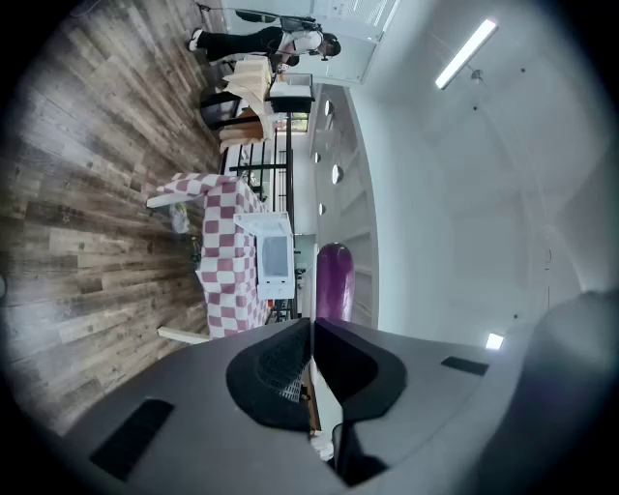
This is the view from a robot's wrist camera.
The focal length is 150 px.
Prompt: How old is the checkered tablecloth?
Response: The photo can't show how old the tablecloth is.

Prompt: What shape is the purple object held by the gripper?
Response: Long and rounded at the end

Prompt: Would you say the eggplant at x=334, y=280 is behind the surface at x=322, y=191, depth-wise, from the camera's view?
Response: No

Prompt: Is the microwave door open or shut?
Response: The microwave door is open.

